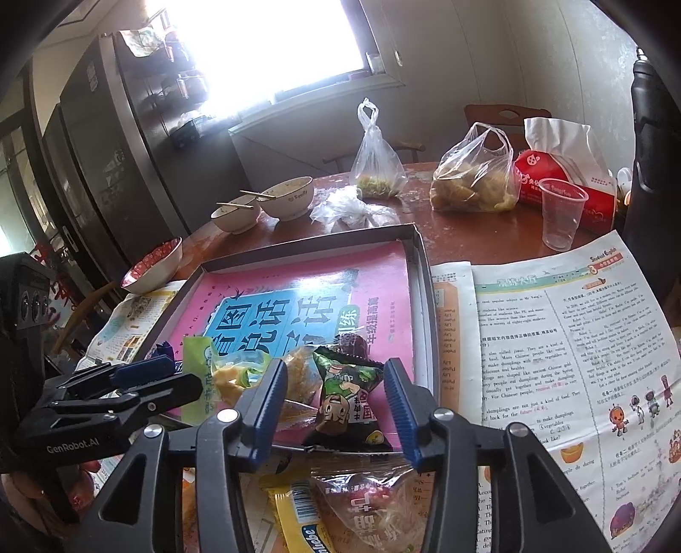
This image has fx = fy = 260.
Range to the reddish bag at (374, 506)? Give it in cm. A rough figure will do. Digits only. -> 9
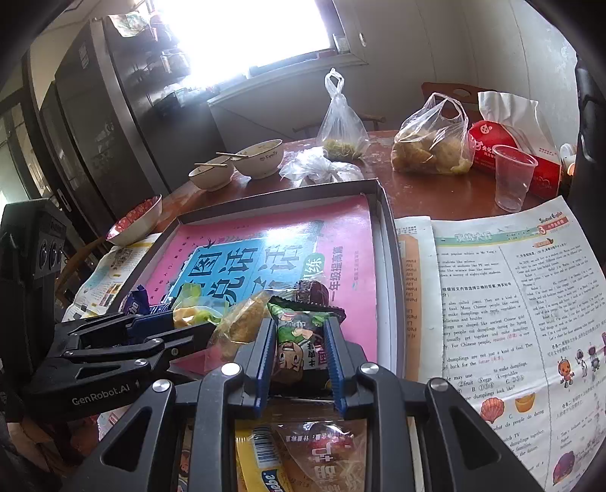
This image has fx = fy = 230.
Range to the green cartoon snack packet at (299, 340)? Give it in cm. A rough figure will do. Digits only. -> 11
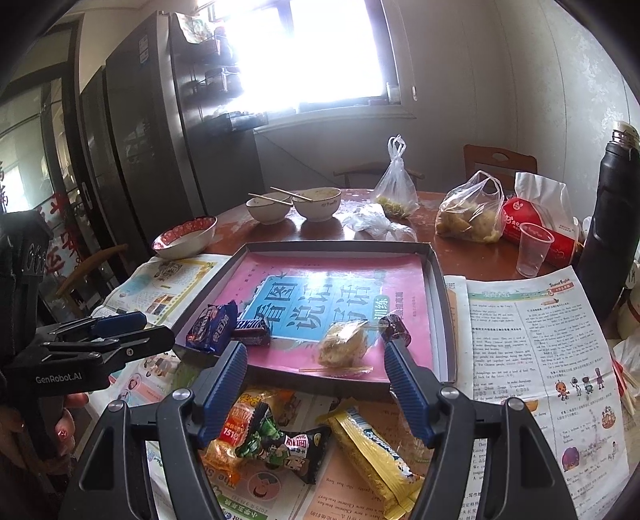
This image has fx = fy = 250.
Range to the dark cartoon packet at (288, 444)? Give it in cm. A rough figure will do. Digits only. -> 15
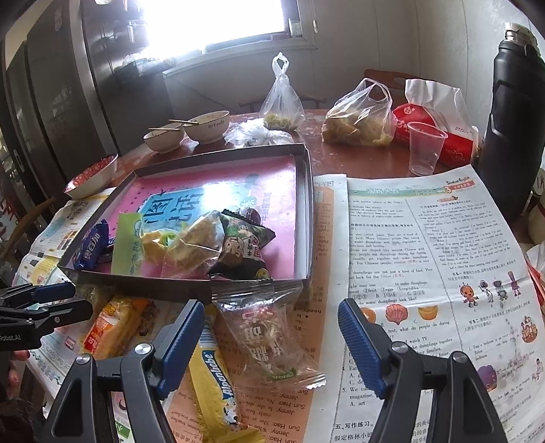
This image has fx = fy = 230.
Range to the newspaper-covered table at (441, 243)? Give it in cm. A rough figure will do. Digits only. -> 19
